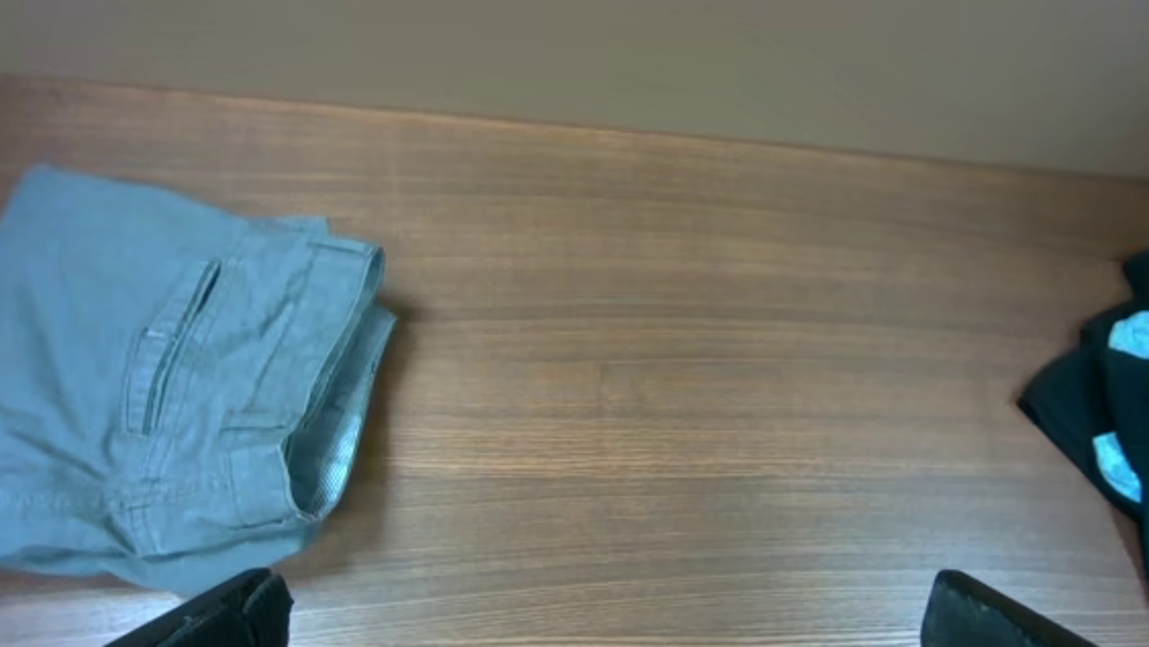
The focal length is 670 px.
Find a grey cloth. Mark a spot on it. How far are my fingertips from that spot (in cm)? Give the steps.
Where the fingertips would meet: at (603, 603), depth: about 9.5 cm
Grey cloth: at (174, 333), depth: about 43.4 cm
Forward = object depth - fingertip depth = 43.4 - 9.5 = 33.9 cm
Right of the fingertips: about -28.7 cm
Down from the fingertips: about -5.7 cm
Total distance = sqrt(forward^2 + right^2 + down^2) = sqrt(33.9^2 + (-28.7)^2 + (-5.7)^2) = 44.8 cm
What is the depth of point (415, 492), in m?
0.50
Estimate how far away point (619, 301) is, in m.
0.61
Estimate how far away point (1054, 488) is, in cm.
59.9
